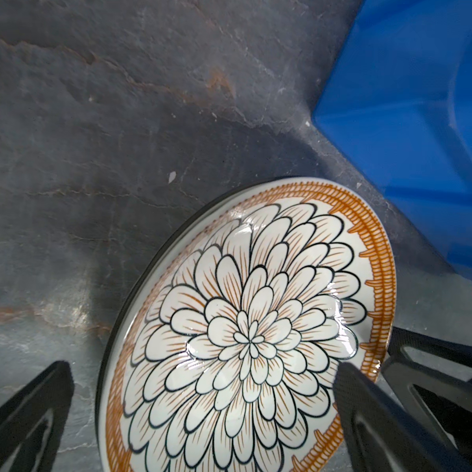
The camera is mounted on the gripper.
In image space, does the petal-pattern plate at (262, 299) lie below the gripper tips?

No.

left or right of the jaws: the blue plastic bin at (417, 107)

Right for the blue plastic bin.

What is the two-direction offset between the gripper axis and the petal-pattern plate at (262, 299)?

It's 4.4 cm to the right and 3.4 cm down.

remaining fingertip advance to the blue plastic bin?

The blue plastic bin is 6.9 cm ahead.

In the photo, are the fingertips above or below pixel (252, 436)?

In the photo, the fingertips are above pixel (252, 436).

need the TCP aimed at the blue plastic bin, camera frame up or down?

Up, toward the blue plastic bin.

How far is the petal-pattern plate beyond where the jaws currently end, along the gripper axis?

7.9 cm in the pointing direction.

